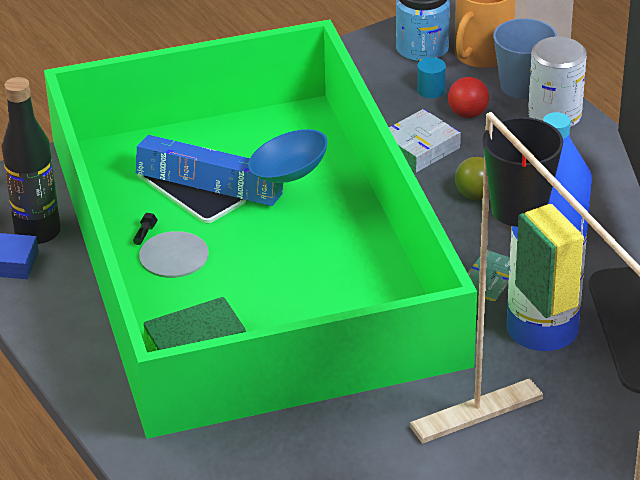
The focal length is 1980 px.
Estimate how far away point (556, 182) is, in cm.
193.4
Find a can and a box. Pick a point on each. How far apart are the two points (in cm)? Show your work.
Can: at (557, 78), depth ≈ 266.5 cm
Box: at (203, 170), depth ≈ 259.8 cm
Difference in the image plane ≈ 49.0 cm
Depth difference = 266.5 - 259.8 = 6.7 cm
Total distance = √(difference in the image plane² + depth difference²) = √(49.0² + 6.7²) = 49.5 cm
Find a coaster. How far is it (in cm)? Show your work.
Location: (173, 254)
Opposite edges: (139, 254), (208, 254)
Span in pixels = 208 - 139 = 69 px
Actual span ≈ 8.8 cm
Depth = focal length × actual span / span in pixels = 1980 × 8.8 / 69 = 252.5 cm
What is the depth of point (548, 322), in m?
2.351
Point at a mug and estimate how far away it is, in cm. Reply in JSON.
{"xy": [479, 29], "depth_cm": 280.4}
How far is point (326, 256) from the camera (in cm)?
252.1
